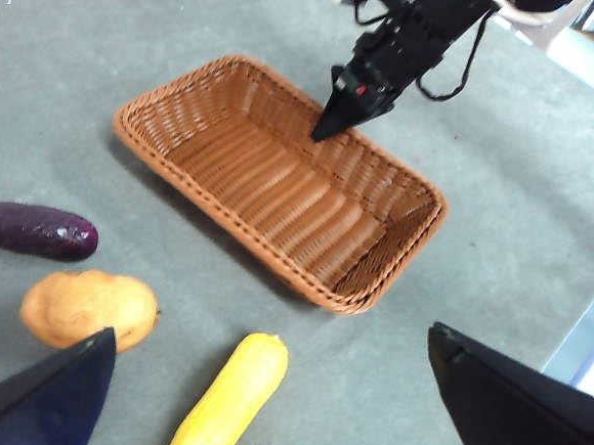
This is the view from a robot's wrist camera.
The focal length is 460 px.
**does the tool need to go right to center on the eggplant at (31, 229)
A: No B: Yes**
A

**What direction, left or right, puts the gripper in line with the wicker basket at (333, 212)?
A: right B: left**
A

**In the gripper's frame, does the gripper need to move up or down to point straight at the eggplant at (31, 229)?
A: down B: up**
A

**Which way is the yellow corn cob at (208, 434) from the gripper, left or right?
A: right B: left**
B

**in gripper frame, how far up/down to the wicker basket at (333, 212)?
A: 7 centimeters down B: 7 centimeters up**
A

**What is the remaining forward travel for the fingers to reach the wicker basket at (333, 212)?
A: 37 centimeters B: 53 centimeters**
A

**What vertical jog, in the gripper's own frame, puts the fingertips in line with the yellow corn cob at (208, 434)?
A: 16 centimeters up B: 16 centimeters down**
B

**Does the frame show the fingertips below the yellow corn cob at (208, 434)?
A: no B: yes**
A

